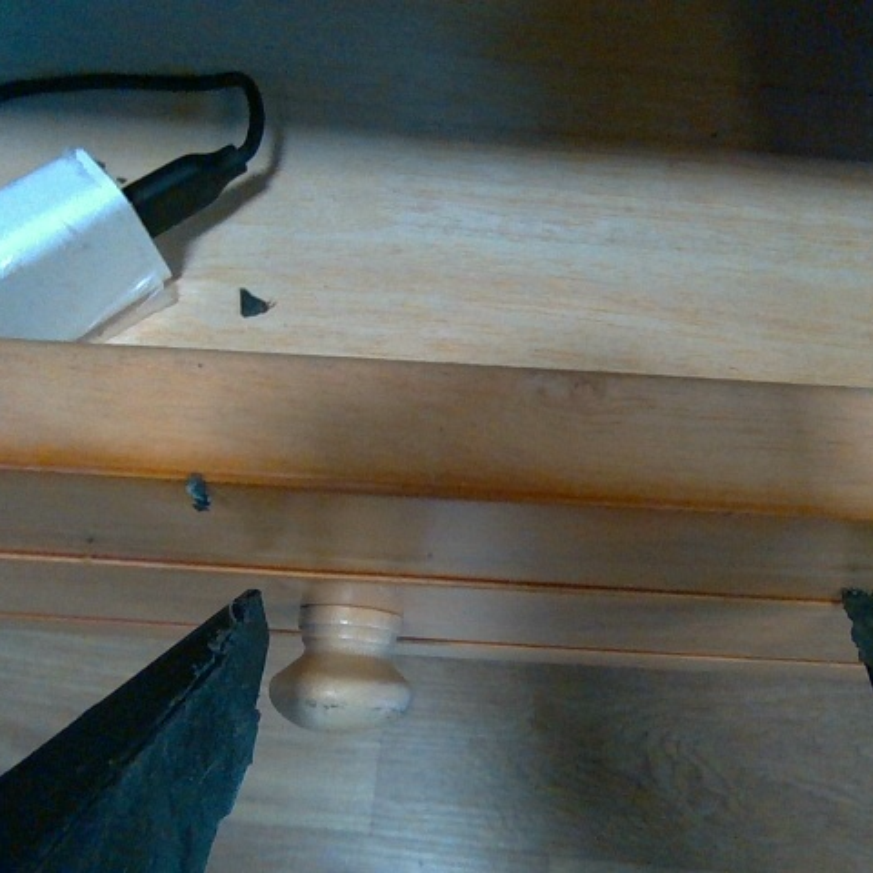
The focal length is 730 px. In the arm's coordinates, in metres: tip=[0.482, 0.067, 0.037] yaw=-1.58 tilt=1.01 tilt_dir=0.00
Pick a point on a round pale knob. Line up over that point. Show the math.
Round pale knob: pixel (342, 664)
Spot straight below the gripper: (548, 607)
Offset right in the picture ~ -0.031 m
Offset up in the picture ~ -0.005 m
Picture right, in the arm's axes = (cos(yaw), sin(yaw)) = (cos(-1.58), sin(-1.58)) = (-0.009, -1.000)
Picture up, in the arm's axes = (-sin(yaw), cos(yaw)) = (1.000, -0.009)
Move = offset right * picture right + offset up * picture up = -0.031 * (-0.009, -1.000) + (-0.005) * (1.000, -0.009) = (-0.005, 0.031) m
Target = tip + move = (0.482, 0.067) + (-0.005, 0.031) = (0.477, 0.098) m
Distance to move = sqrt((-0.005)**2 + 0.031**2) = 0.031 m
Lined up to begin with (within 0.02 m)? 0.031 >= 0.02, so no
